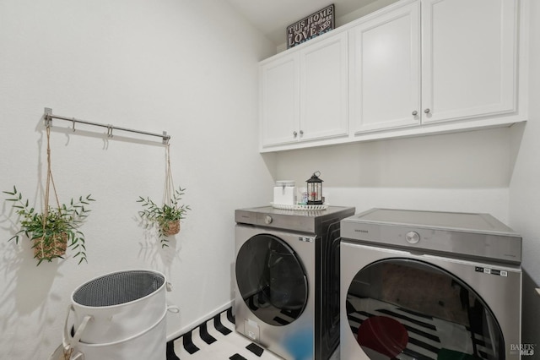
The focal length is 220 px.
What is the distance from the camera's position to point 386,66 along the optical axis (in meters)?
1.44

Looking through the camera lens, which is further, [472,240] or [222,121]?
[222,121]

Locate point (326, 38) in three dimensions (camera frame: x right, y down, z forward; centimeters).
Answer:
(43, -106, 167)

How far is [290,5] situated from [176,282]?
222 cm

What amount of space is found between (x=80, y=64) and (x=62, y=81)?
0.39 ft

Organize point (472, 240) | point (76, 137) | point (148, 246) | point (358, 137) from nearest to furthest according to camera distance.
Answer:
point (472, 240)
point (76, 137)
point (148, 246)
point (358, 137)

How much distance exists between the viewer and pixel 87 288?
1.03 m

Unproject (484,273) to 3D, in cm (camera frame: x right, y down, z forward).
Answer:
(84, 36, 87)

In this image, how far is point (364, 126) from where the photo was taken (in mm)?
1540

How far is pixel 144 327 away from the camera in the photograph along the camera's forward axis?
94 cm

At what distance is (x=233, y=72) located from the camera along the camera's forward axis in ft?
6.07

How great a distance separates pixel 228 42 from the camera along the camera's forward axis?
181cm

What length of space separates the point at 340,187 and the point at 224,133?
109 cm

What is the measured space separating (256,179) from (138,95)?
1122mm

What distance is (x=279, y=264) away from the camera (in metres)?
1.42

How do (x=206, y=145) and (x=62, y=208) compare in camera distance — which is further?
(x=206, y=145)

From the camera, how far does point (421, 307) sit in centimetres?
100

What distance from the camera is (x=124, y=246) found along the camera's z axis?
1213 mm

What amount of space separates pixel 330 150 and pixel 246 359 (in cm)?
166

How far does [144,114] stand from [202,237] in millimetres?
881

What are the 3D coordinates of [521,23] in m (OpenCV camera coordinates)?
(1.21, -0.75, 1.07)

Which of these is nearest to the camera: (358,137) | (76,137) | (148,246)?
(76,137)
